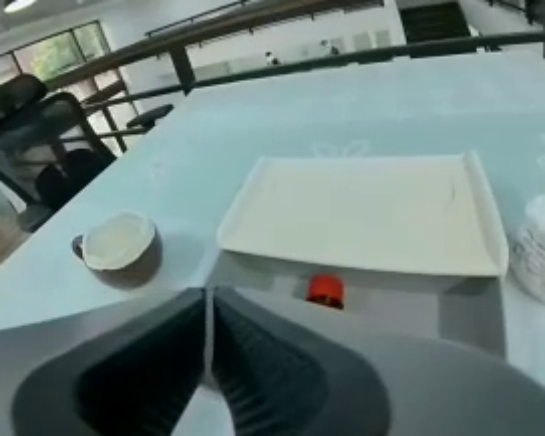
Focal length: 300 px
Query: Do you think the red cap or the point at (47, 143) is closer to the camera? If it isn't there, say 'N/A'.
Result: The red cap is closer.
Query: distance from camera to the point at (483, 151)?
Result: Depth: 42.4 cm.
